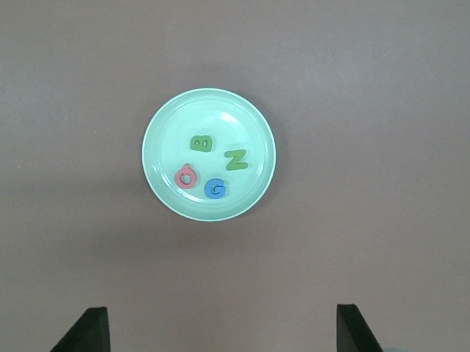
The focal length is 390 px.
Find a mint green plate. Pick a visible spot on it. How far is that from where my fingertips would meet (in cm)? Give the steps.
Where the fingertips would meet: pixel (222, 312), depth ≈ 16.4 cm
Mint green plate: pixel (209, 155), depth ≈ 59.5 cm
Ahead = object depth - fingertip depth = 59.5 - 16.4 = 43.1 cm
Right of the fingertips ≈ -4.9 cm
Down from the fingertips ≈ -8.4 cm
Total distance = √(ahead² + right² + down²) = √(43.1² + (-4.9)² + (-8.4)²) = 44.2 cm
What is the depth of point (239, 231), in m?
0.613
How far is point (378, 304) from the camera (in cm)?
62.5
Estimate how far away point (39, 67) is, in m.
0.585
